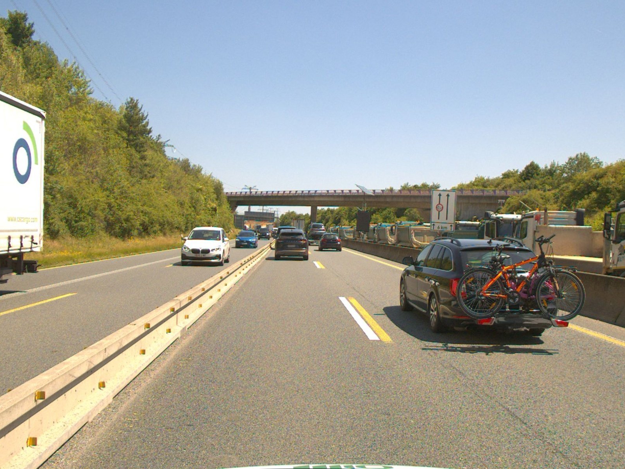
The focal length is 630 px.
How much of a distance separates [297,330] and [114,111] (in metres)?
59.3

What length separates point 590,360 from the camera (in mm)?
7830

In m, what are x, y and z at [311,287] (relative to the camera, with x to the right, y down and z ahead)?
(-0.04, 1.37, 17.13)

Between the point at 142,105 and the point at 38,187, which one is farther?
the point at 142,105

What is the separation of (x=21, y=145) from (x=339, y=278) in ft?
35.1

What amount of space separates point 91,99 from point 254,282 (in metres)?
49.3

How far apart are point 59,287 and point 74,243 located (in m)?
21.3

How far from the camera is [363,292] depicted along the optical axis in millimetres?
16016

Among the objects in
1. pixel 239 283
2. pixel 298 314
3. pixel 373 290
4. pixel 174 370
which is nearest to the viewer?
pixel 174 370

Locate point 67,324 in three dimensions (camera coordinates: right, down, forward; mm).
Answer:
(-3893, 1359, 10013)

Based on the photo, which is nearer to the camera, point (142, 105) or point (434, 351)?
point (434, 351)

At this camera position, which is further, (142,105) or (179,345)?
(142,105)

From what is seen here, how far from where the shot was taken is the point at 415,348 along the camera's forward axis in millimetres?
8366

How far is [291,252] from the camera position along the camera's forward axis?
33096 mm

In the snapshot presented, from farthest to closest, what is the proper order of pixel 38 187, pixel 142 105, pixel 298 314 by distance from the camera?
pixel 142 105
pixel 38 187
pixel 298 314

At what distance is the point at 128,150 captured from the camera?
57.5 meters

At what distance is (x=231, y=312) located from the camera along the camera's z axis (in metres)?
11.8

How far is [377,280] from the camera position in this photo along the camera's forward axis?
20.2 meters

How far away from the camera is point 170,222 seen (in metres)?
65.1

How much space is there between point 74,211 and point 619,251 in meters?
29.9

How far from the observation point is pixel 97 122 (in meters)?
52.6

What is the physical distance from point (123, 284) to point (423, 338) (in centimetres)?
1034

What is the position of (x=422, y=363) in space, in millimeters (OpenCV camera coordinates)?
(1294, 1439, 7410)
